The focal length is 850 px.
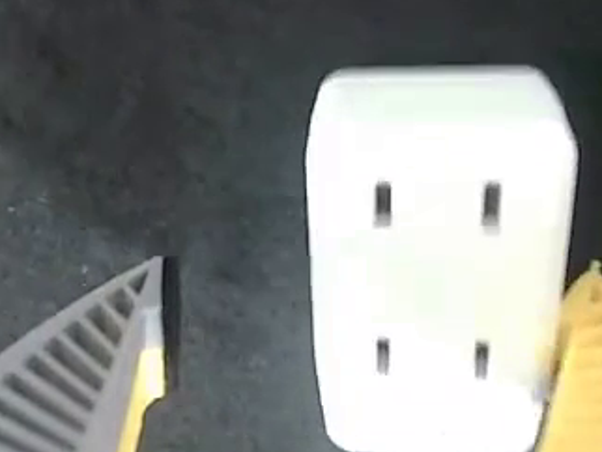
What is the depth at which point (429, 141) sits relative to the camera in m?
0.098

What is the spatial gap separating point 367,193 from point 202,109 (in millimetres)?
36

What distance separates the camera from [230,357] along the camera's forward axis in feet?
0.469

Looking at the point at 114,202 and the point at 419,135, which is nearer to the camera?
the point at 419,135

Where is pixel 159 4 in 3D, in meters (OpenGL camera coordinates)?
(-0.020, 0.032, -0.119)

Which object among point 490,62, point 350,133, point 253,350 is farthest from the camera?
point 253,350

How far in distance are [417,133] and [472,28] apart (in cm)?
2.8

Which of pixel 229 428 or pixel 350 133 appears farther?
pixel 229 428

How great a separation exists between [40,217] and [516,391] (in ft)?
0.249

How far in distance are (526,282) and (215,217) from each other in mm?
49

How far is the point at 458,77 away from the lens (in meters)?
0.106

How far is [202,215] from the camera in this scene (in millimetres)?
133

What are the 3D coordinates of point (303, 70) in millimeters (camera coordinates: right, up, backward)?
(0, 23, -122)

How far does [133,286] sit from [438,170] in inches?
1.96

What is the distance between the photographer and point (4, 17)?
0.399 feet

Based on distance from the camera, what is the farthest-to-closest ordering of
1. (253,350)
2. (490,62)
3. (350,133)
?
(253,350)
(490,62)
(350,133)

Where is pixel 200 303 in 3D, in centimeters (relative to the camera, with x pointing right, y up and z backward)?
(-1.6, -1.3, -13.9)

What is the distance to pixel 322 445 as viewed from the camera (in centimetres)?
14.9

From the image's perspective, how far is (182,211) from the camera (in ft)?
0.435

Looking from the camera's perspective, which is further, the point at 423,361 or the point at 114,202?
the point at 114,202

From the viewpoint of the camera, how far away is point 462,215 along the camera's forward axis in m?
0.101

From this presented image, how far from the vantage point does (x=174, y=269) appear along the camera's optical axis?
0.137m
